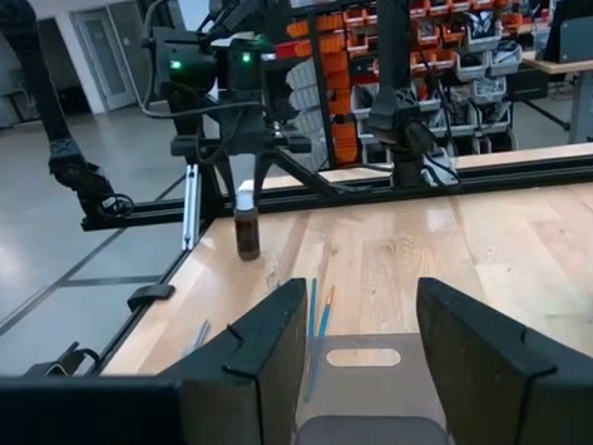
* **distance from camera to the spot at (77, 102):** 578 cm.
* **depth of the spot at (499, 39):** 190 cm.
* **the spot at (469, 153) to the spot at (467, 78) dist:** 43 cm.
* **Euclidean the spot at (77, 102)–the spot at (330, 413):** 650 cm.
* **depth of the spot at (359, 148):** 273 cm.
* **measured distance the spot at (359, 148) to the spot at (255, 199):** 226 cm.
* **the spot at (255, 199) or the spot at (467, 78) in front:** The spot at (255, 199).
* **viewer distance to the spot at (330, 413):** 34 cm.
